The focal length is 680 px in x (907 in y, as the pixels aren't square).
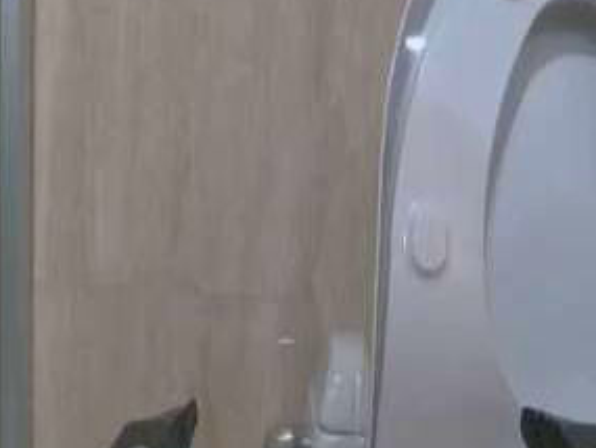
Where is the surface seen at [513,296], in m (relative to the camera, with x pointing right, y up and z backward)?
(0.205, -0.051, -0.638)

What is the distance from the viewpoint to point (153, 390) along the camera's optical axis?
98.2 centimetres

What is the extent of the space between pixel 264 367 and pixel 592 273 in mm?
488

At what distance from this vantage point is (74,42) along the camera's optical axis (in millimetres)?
948

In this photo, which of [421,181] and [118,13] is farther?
[118,13]

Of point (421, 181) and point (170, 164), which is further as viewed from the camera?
point (170, 164)

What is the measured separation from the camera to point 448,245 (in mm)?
596

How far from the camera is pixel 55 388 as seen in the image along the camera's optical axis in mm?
984

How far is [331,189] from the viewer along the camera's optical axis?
952mm

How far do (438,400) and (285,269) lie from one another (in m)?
0.410

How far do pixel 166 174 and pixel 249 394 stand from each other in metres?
0.263

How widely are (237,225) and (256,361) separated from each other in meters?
0.149

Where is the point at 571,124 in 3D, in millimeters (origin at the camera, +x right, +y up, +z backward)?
(270, 74, -655)

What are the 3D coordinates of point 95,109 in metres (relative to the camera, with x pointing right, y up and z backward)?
(-0.283, 0.120, -0.956)

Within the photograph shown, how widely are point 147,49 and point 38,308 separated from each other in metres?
0.314

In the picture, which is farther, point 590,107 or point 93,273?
point 93,273

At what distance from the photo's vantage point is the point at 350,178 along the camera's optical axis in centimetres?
95.1

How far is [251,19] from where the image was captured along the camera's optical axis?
3.078 ft

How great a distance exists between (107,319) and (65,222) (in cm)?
11.7

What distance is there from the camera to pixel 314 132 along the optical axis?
949mm

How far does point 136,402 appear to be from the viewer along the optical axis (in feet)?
3.217
